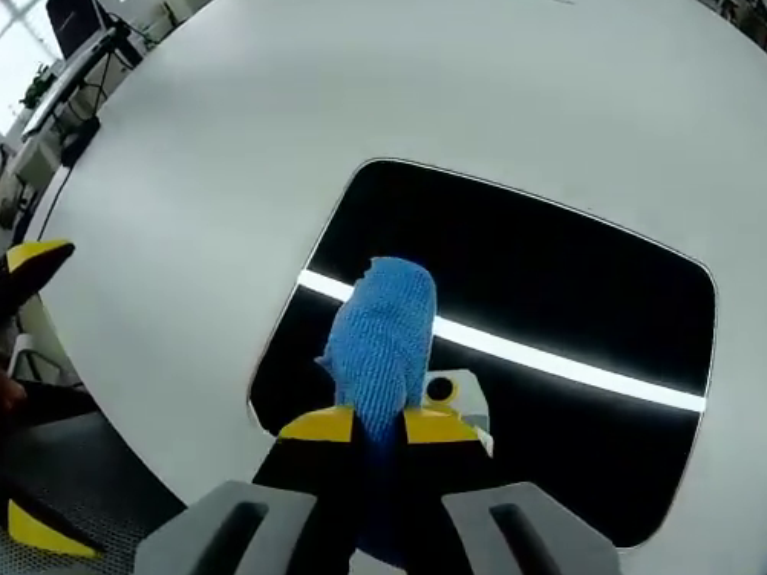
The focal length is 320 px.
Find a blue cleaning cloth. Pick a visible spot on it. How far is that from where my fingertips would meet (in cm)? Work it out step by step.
Where the fingertips would meet: pixel (385, 395), depth ~ 12.8 cm
Blue cleaning cloth: pixel (378, 346), depth ~ 10.3 cm
Ahead = object depth - fingertip depth = 10.3 - 12.8 = -2.5 cm
Right of the fingertips ~ -0.5 cm
Down from the fingertips ~ -2.8 cm
Distance = sqrt(ahead**2 + right**2 + down**2) = sqrt((-2.5)**2 + (-0.5)**2 + (-2.8)**2) = 3.8 cm
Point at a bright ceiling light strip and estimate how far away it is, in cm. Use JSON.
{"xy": [450, 331], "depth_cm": 13.6}
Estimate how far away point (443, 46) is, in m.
0.224
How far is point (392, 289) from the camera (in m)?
0.116
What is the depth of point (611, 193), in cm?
14.3
